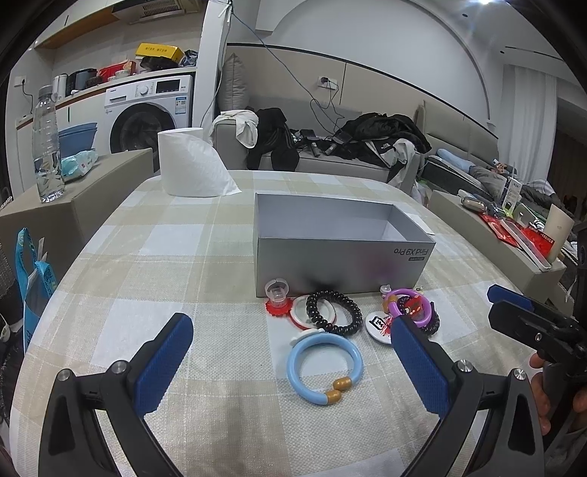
> Where along the depth axis is pixel 470,326, counting from the camera? A rough figure will do.
Estimated at 19 cm.
> Where along the depth axis is pixel 397,327, counting from the camera? A rough figure will do.
Estimated at 10 cm.
> Where along the depth axis is pixel 220,130, counting from the camera? A rough figure will do.
Estimated at 107 cm.
> Where along the depth axis is pixel 309,433, counting from the camera? A rough figure will do.
Estimated at 11 cm.
> Where along the depth axis is pixel 198,299, counting from the camera? A rough figure will do.
Estimated at 19 cm.
